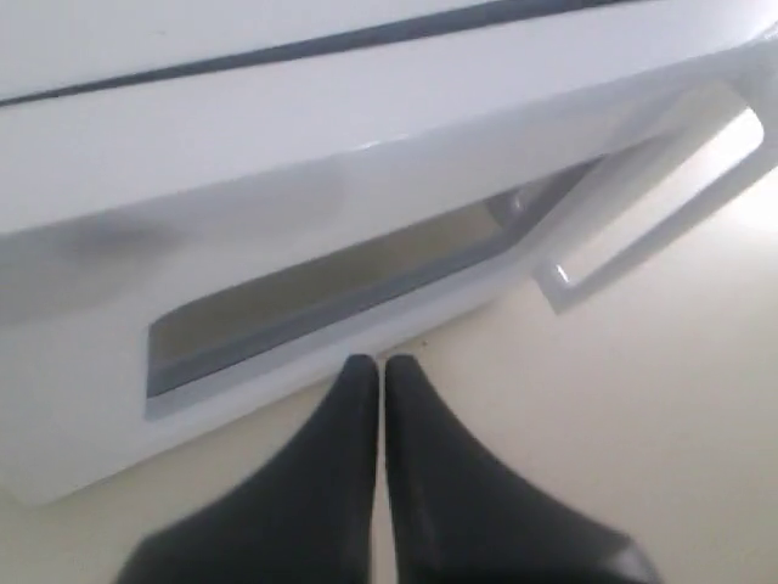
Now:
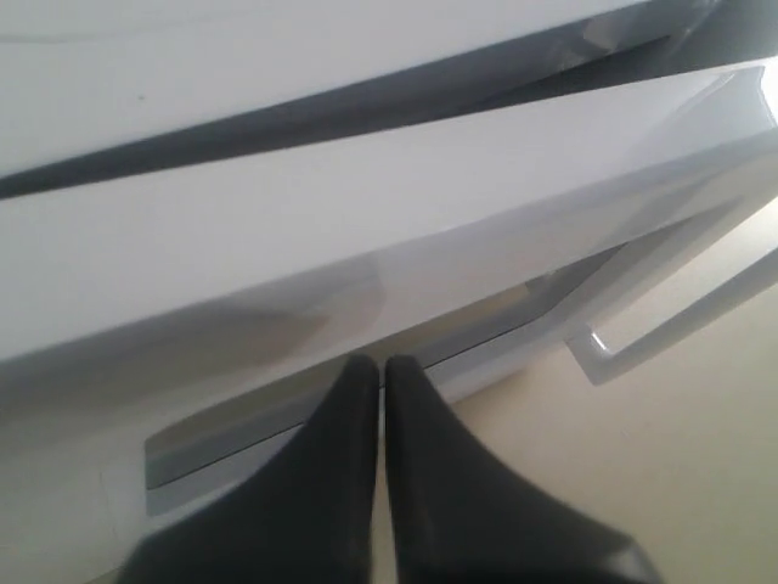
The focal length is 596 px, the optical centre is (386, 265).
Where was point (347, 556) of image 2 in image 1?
on the gripper
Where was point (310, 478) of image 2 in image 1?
on the gripper
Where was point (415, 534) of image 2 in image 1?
on the gripper
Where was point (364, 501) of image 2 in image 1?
on the gripper
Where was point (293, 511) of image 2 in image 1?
on the gripper
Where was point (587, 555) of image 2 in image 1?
on the gripper
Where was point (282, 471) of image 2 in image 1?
on the gripper
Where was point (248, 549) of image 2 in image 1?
on the gripper
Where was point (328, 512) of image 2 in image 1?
on the gripper
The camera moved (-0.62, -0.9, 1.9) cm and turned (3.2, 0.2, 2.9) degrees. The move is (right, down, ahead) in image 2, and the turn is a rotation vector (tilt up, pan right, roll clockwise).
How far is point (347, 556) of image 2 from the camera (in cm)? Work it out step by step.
Match in image 1: it moves with the camera, so can't triangulate
Depth by eye: about 5.2 cm
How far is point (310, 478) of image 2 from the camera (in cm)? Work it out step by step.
Match in image 1: it moves with the camera, so can't triangulate
Depth by eye: about 7.0 cm
